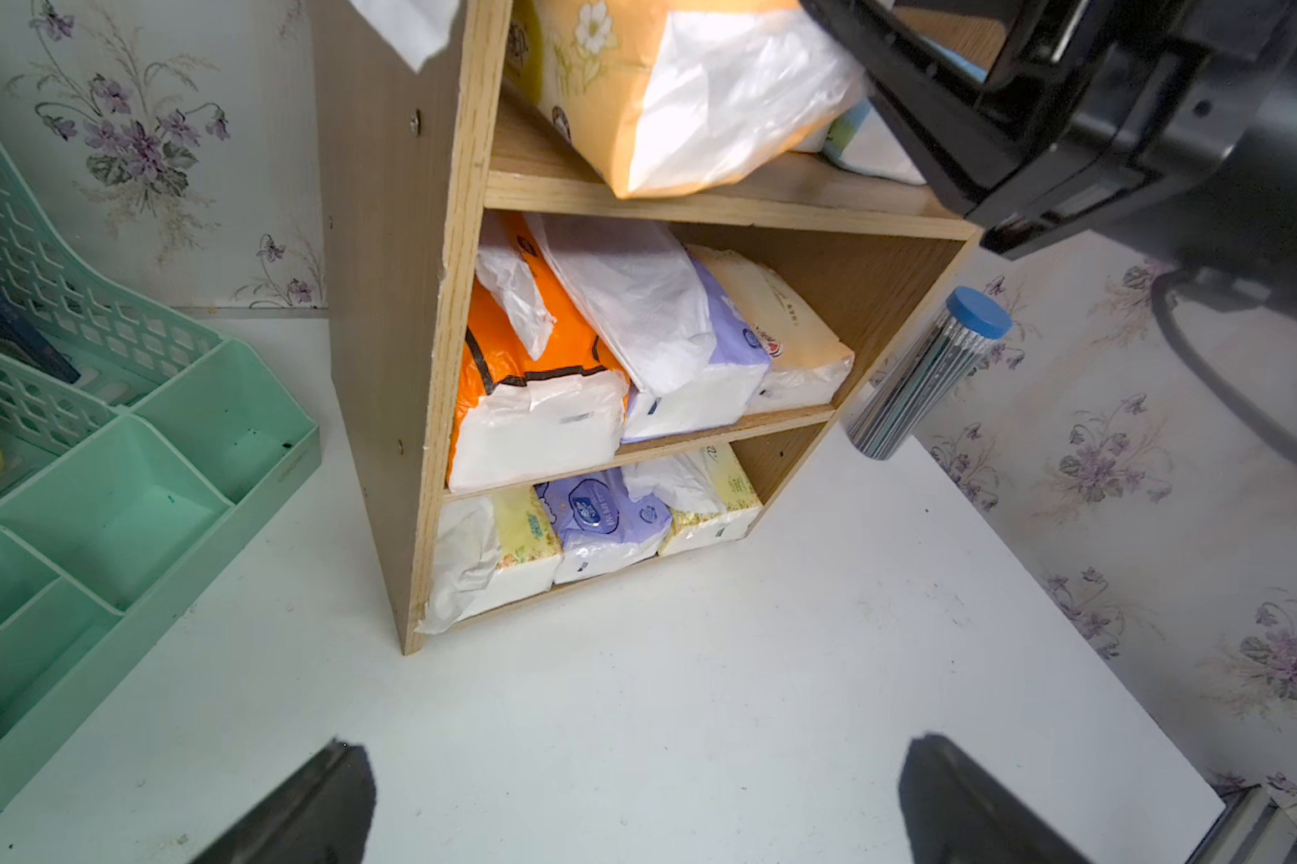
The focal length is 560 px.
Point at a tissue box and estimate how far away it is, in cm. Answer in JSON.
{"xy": [608, 527], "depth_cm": 43.0}
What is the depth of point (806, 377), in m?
0.377
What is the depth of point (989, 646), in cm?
58.2
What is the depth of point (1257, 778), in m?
0.590
